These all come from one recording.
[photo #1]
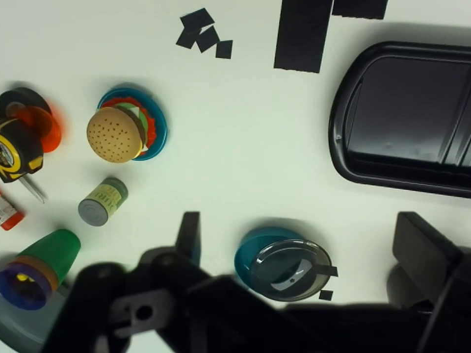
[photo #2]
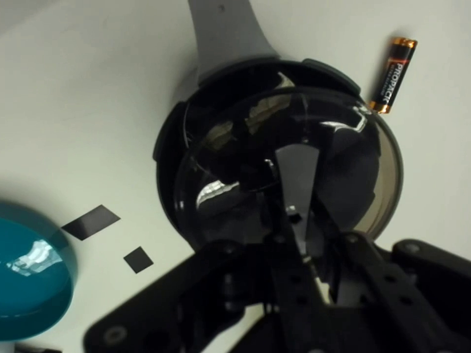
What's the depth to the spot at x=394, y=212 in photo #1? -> 45.5 cm
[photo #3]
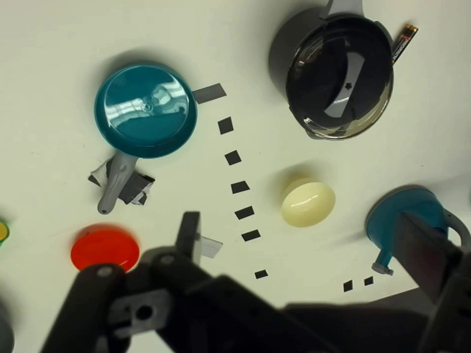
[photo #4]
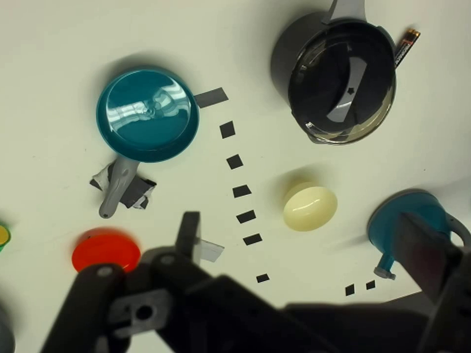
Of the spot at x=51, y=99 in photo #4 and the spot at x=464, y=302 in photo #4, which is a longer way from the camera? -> the spot at x=51, y=99 in photo #4
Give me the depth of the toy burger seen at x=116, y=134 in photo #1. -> 41.0 cm
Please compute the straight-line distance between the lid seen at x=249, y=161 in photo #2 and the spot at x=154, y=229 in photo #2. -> 14.4 cm
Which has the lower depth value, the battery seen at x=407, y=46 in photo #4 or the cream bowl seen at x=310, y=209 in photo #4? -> the battery
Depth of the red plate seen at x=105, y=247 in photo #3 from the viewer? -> 51.2 cm
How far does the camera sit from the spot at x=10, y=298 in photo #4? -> 54.2 cm
